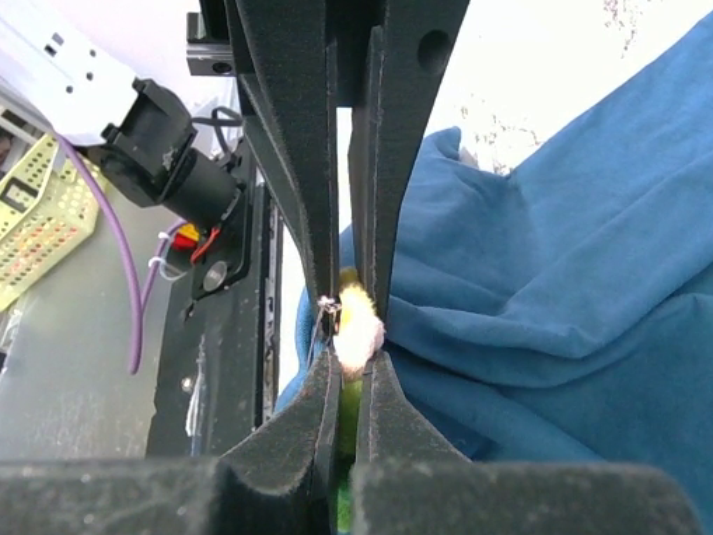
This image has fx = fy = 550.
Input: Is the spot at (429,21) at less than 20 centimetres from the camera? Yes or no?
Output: yes
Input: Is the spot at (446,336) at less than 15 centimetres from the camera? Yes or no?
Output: no
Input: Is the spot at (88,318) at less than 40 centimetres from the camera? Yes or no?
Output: no
